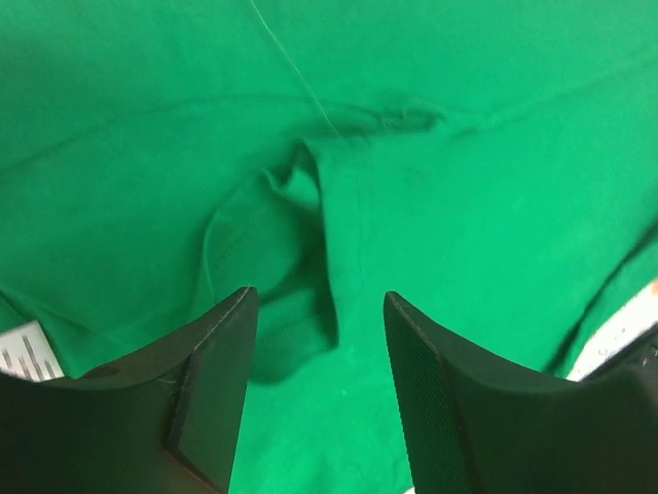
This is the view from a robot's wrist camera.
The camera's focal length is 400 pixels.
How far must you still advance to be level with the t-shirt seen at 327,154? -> 2.4 in
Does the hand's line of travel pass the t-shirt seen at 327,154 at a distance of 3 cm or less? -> yes
